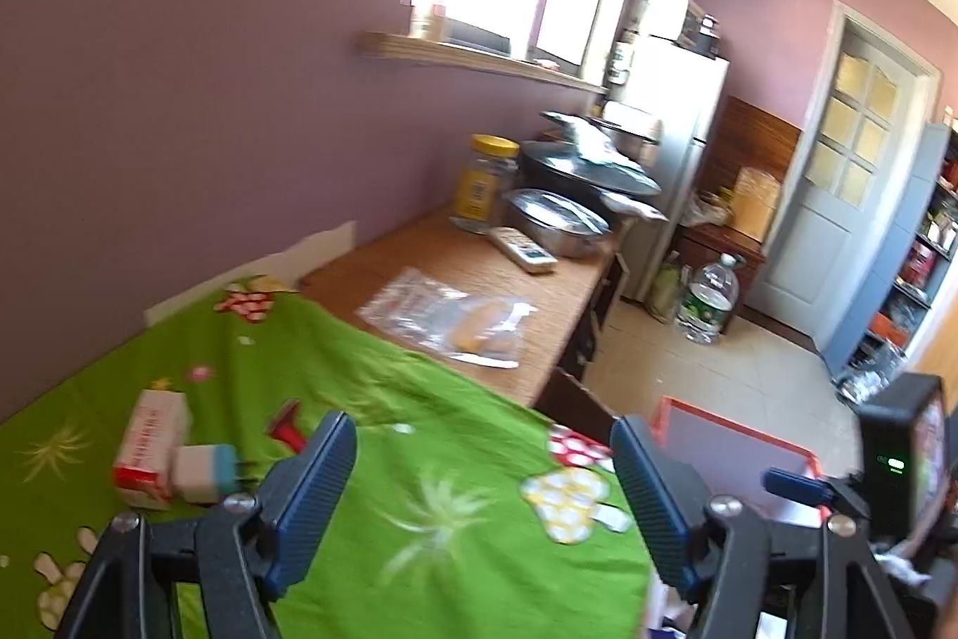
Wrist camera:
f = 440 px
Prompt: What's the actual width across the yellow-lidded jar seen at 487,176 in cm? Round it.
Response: 8 cm

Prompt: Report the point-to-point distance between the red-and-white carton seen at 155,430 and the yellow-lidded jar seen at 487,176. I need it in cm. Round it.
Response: 57 cm

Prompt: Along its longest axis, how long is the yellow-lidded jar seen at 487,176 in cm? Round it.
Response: 16 cm

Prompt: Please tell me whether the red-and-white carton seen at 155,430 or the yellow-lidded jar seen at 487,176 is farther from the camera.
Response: the yellow-lidded jar

